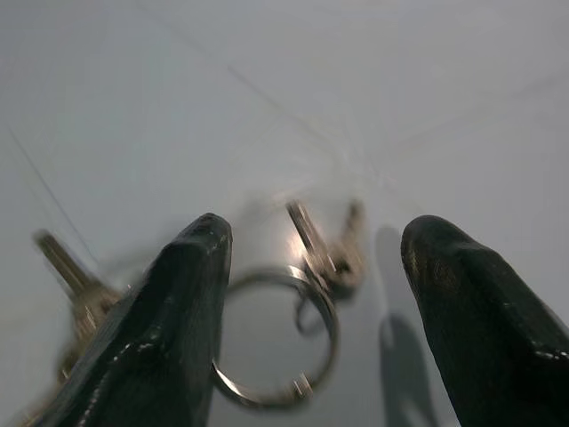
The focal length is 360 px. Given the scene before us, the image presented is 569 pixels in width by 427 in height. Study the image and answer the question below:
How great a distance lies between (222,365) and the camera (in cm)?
10.0

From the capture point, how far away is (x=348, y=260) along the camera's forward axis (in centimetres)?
12.4

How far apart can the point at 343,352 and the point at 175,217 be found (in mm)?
75

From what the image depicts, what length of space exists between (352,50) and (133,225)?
17.4 centimetres

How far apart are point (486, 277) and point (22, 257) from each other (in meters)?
0.134

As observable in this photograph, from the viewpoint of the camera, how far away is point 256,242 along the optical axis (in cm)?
12.8

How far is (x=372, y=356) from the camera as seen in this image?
10.4cm

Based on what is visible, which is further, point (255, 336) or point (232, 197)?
point (232, 197)

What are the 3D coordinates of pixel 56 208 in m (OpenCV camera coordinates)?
(-0.083, 0.000, 0.135)

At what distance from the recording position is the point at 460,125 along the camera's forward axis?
0.604 ft

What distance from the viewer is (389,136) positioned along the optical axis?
0.175m

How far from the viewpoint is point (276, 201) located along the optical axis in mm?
142

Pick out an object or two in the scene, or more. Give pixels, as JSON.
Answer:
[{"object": "key ring", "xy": [331, 332]}]

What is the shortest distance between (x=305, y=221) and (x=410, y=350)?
0.181 ft

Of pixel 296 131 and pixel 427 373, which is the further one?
pixel 296 131

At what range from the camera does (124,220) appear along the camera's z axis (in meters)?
0.133

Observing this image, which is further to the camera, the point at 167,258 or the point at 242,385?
the point at 242,385

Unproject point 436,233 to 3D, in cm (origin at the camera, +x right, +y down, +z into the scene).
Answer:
(4.0, 0.6, 9.5)
